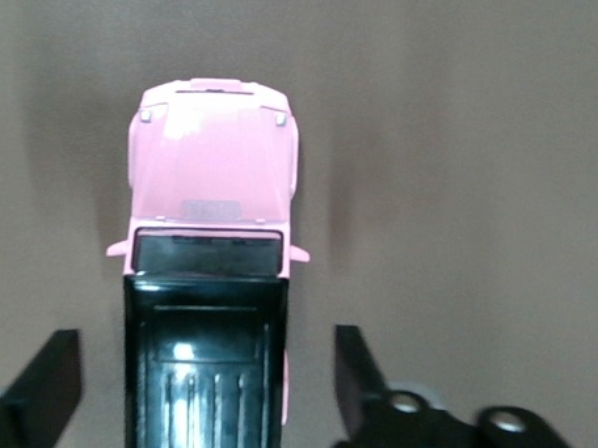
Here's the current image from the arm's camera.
> Distance of the pink jeep toy at x=210, y=227 from the gripper fingertips? I need it in centimetres. No need to be exact. Spell it out.
Five centimetres
